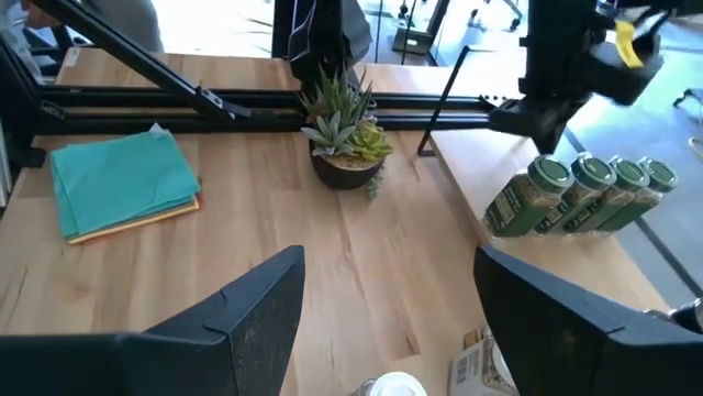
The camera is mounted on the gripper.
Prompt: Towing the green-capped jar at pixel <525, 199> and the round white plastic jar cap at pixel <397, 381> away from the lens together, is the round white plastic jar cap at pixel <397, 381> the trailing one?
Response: yes

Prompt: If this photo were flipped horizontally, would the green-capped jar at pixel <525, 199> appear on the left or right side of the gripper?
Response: left

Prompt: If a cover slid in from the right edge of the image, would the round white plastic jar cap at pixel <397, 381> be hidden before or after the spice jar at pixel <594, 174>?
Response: after

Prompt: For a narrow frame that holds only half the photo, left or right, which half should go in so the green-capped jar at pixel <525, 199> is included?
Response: right

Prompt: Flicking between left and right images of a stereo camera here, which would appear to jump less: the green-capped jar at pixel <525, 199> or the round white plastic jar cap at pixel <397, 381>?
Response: the green-capped jar

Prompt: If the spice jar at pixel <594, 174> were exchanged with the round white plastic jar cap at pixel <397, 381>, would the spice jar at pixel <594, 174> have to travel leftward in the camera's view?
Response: yes

